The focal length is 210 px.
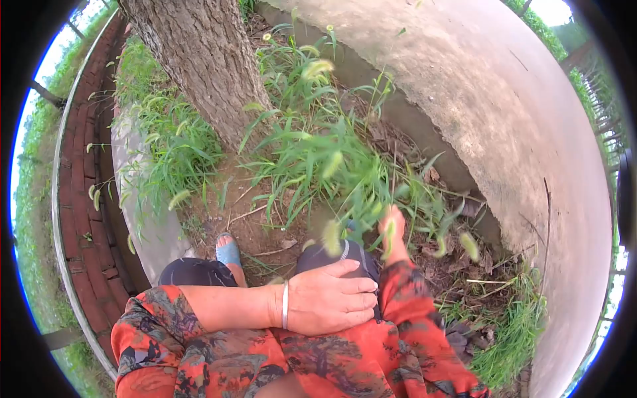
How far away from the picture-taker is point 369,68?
57.7cm

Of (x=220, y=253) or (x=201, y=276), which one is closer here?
(x=201, y=276)

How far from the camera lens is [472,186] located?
1.643 feet

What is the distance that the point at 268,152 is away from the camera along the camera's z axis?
23.72 inches

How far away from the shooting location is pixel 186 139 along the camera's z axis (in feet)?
1.770

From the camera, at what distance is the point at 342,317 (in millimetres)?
200

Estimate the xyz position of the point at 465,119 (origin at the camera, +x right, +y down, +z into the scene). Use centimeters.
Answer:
(46.9, -26.6, 51.2)

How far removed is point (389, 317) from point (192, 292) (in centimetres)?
29.2

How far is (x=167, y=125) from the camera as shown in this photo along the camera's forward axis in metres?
0.508

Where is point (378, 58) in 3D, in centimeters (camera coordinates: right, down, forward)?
(18.3, -47.2, 54.2)

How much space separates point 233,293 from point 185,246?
2.004 ft

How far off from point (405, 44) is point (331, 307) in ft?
2.832

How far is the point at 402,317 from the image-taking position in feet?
0.862

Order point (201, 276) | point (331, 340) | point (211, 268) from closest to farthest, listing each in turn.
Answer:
point (331, 340) < point (201, 276) < point (211, 268)

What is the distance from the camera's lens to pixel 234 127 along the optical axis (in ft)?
1.357

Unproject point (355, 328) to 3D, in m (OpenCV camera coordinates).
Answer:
(0.036, 0.140, 0.191)

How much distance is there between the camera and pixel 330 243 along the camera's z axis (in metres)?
0.242

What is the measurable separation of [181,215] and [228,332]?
2.226 ft

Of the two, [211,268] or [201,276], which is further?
[211,268]

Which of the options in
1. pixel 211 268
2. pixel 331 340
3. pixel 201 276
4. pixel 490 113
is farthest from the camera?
pixel 490 113

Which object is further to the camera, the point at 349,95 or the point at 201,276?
the point at 349,95

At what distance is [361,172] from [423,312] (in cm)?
36.4

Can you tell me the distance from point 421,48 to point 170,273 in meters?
1.024
